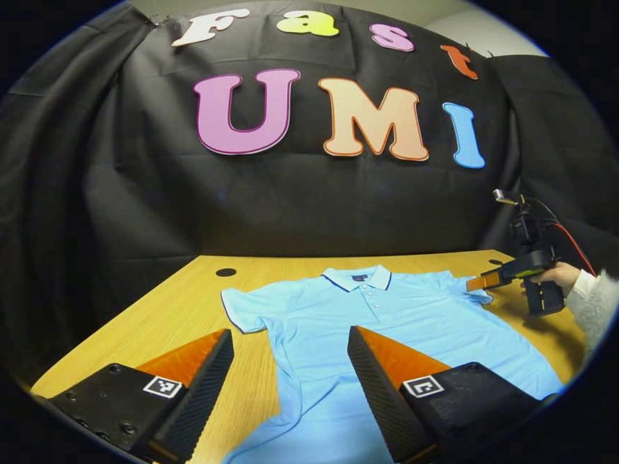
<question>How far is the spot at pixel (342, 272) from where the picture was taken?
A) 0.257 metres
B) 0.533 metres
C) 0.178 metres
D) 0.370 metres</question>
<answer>B) 0.533 metres</answer>
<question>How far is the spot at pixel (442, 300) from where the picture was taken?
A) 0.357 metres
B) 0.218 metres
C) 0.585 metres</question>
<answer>A) 0.357 metres</answer>
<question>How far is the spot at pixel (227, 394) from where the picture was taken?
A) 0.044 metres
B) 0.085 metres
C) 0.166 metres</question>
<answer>C) 0.166 metres</answer>
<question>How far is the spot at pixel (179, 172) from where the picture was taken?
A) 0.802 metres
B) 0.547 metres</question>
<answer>B) 0.547 metres</answer>
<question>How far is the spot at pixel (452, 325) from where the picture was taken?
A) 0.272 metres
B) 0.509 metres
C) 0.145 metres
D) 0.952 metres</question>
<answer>A) 0.272 metres</answer>
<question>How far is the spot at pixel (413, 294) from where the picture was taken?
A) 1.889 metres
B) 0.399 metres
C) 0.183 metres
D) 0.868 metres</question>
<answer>B) 0.399 metres</answer>
